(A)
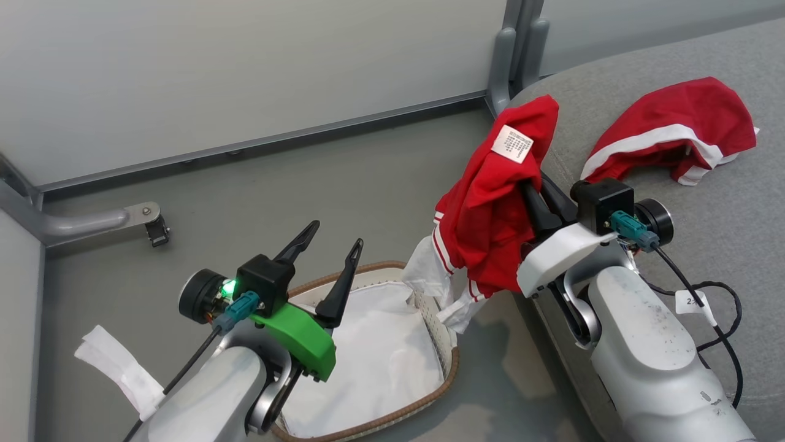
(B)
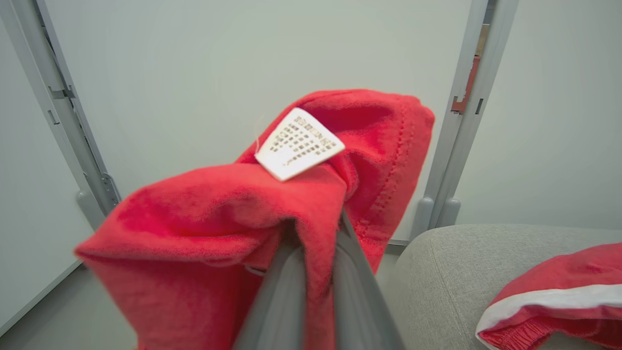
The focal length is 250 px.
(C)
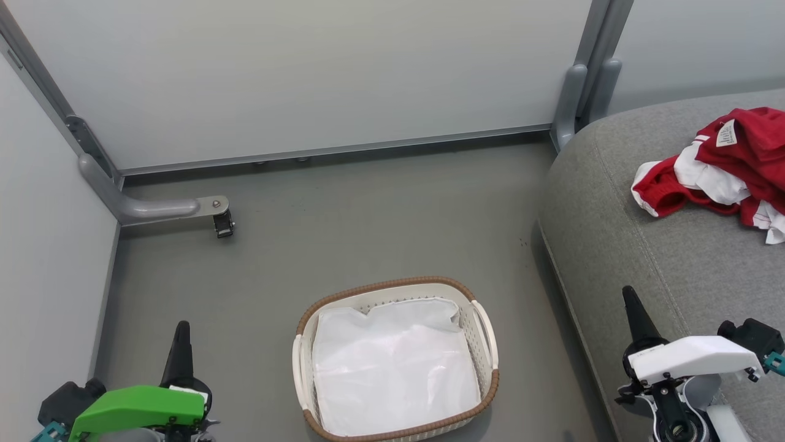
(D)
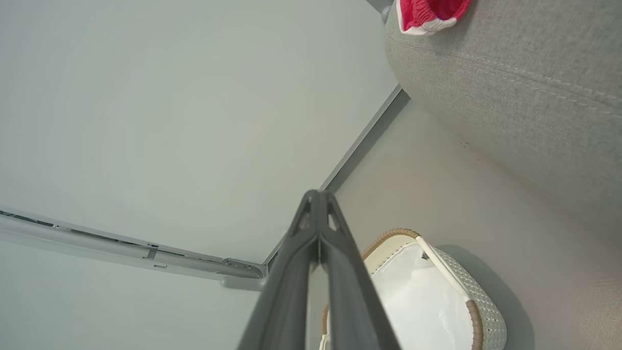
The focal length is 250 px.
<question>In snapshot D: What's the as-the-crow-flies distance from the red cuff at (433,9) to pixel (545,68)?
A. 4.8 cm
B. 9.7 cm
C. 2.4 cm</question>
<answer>B</answer>
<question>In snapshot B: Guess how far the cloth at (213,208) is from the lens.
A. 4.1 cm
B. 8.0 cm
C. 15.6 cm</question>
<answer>B</answer>
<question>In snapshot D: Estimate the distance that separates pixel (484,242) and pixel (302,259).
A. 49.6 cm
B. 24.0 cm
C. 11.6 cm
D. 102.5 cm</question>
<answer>A</answer>
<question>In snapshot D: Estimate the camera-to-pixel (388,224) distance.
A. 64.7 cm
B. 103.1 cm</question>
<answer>A</answer>
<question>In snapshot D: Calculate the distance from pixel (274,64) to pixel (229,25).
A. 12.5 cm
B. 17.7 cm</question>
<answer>A</answer>
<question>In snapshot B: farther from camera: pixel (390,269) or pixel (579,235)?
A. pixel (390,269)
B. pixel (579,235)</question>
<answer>A</answer>
